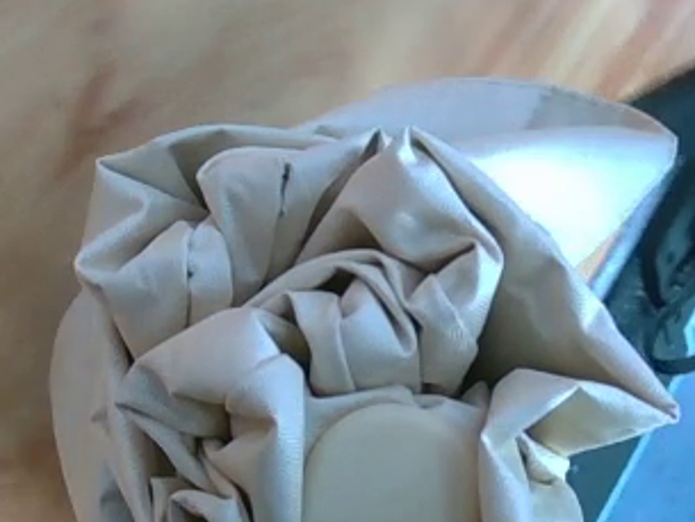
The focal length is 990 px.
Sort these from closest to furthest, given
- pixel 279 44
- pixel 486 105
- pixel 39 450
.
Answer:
pixel 486 105 < pixel 39 450 < pixel 279 44

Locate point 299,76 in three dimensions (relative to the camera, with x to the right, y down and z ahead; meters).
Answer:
(-0.010, -0.040, 0.221)

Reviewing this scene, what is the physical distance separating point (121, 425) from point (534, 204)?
8.4 centimetres

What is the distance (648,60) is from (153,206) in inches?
11.48

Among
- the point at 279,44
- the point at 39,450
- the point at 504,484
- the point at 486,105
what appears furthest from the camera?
the point at 279,44

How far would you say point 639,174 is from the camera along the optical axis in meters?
0.171

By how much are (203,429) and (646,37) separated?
308mm

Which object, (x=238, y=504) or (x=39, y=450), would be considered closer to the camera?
(x=238, y=504)

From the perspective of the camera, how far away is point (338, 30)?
0.228 meters

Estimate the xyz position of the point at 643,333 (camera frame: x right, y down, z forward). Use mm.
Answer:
(131, 33, 432)

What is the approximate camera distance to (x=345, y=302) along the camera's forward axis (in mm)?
98

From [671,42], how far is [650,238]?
0.078m

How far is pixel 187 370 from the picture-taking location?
9.3 cm

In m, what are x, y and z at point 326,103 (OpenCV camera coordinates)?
(-0.005, -0.036, 0.231)

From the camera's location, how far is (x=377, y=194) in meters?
0.104

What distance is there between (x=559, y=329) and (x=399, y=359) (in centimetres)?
1.7

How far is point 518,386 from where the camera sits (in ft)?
0.318

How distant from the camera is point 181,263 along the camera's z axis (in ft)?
0.346

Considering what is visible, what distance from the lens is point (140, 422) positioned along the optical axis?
96 millimetres

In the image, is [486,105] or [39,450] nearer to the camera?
[486,105]

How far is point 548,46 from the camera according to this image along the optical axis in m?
0.306

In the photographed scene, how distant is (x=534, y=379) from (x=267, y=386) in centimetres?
2.7

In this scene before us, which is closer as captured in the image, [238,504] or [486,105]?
[238,504]
